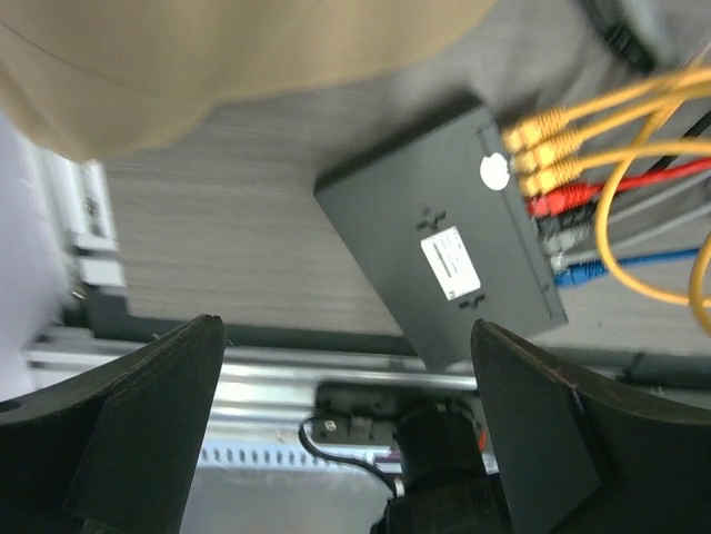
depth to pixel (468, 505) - 0.25 meters
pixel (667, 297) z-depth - 0.27 meters
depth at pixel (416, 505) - 0.26 meters
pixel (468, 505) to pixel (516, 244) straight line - 0.16 meters
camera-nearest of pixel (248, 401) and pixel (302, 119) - Pixel (302, 119)
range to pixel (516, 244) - 0.26 meters
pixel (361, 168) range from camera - 0.23 meters
